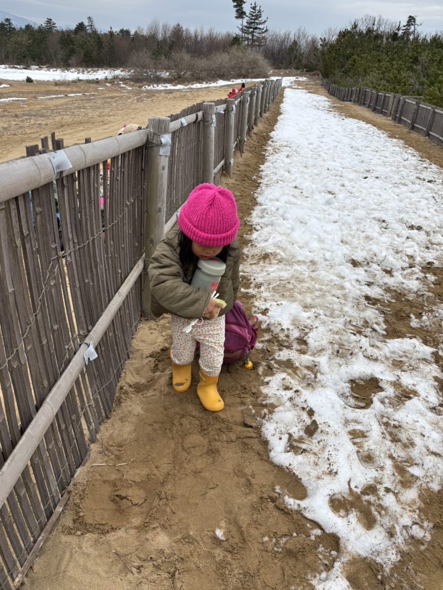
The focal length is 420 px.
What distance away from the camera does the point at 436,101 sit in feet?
46.2

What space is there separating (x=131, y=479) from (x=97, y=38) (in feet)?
226

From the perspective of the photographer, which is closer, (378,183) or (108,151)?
(108,151)

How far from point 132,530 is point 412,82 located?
77.8 ft

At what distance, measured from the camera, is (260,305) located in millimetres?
3579

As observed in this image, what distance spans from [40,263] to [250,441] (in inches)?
56.9

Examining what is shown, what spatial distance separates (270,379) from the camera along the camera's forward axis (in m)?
2.75

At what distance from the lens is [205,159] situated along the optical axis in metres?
5.21

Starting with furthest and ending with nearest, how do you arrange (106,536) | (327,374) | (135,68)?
(135,68) → (327,374) → (106,536)

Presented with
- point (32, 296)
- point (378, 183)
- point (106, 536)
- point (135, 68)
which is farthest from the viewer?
point (135, 68)

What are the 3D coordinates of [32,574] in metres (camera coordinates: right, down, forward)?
(-0.73, 1.07, 1.61)

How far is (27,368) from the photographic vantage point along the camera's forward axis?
152 cm

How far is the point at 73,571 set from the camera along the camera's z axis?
1.64 m

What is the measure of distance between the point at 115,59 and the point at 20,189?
6882 centimetres

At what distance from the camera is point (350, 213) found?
19.0 feet

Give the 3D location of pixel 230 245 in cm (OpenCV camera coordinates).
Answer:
(5, -27, 230)

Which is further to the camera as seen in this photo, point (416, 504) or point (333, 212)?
point (333, 212)

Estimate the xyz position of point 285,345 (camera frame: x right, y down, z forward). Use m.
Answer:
(0.47, 0.37, 3.08)

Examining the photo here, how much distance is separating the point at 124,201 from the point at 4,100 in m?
27.8

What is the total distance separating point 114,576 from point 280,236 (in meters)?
3.96

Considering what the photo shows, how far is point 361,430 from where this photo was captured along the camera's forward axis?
237 centimetres

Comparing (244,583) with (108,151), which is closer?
(244,583)

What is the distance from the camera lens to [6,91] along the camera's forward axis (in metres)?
31.4
